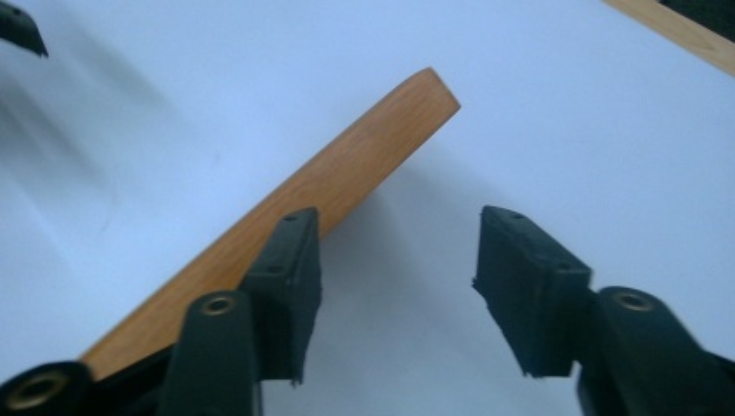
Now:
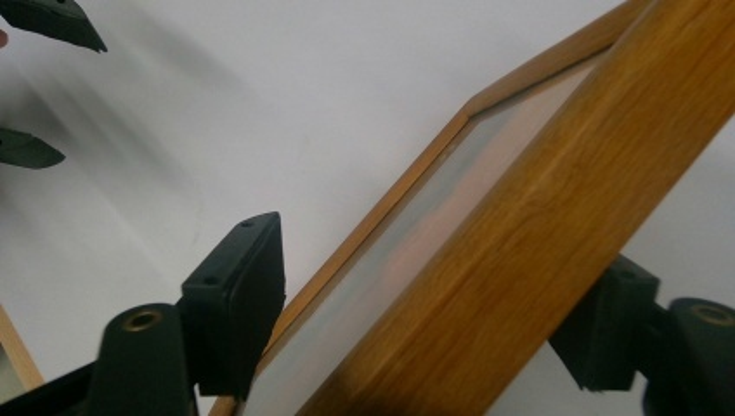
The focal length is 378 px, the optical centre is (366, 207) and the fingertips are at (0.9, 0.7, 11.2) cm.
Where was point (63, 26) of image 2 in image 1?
[14, 31]
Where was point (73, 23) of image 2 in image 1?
[24, 31]
